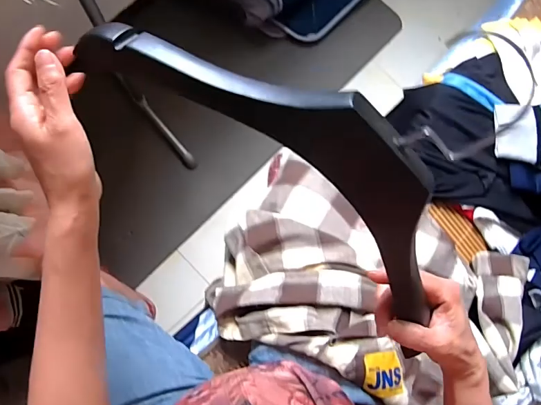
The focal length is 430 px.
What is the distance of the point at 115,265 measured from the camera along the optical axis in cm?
99.6

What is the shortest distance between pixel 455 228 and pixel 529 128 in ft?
0.709

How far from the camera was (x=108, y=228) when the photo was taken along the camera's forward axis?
39.42 inches

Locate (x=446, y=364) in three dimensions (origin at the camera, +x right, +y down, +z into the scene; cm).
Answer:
(15.9, 13.9, 33.2)

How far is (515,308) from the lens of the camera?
0.570m

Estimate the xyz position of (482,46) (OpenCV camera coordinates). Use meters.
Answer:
(0.406, -0.285, 0.686)

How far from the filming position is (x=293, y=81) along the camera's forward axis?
47.95 inches

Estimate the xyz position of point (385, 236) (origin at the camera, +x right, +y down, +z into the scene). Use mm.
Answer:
(73, 21, 260)

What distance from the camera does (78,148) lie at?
0.257 metres

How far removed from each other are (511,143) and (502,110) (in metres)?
0.060

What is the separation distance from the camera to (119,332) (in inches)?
21.28

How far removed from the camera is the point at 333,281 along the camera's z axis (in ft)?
1.713

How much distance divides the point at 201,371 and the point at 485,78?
0.663m

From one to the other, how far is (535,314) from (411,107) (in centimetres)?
40.7

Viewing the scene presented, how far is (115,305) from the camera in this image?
22.56 inches

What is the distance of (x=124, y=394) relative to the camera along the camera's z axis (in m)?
0.474
